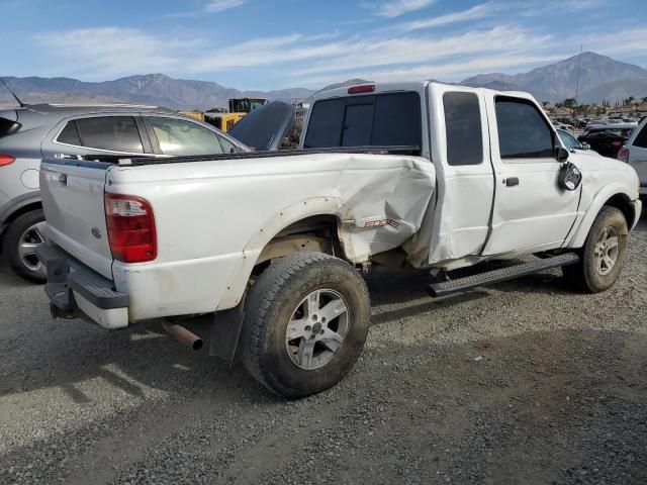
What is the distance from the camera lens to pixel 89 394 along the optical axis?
3555 mm

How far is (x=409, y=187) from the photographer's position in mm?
3717

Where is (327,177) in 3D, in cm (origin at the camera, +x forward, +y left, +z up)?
(331, -2, 40)

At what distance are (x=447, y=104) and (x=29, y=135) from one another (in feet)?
14.0

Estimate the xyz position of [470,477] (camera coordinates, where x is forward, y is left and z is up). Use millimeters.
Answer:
(2660, -719, -1149)

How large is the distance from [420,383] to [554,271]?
3337 mm

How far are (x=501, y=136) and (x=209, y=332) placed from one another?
2.82 m

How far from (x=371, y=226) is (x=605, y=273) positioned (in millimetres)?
3140

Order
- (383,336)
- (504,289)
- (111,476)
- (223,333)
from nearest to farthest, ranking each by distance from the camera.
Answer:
(111,476) < (223,333) < (383,336) < (504,289)

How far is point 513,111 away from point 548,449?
9.28ft

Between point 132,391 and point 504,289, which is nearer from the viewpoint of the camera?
point 132,391

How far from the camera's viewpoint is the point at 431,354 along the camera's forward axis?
4113mm

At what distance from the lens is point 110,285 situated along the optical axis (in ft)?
9.59

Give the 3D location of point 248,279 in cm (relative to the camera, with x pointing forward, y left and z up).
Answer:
(318, 44, -22)

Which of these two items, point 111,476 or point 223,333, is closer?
point 111,476

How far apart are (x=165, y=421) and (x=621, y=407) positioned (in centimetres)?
274

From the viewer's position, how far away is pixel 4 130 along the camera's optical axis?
562cm

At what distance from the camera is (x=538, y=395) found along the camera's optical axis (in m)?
3.47

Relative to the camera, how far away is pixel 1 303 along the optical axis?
529cm

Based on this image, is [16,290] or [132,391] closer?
[132,391]

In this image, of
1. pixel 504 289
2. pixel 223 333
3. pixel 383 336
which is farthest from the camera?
pixel 504 289

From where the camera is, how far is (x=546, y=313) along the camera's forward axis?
4977 mm

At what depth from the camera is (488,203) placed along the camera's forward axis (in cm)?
421
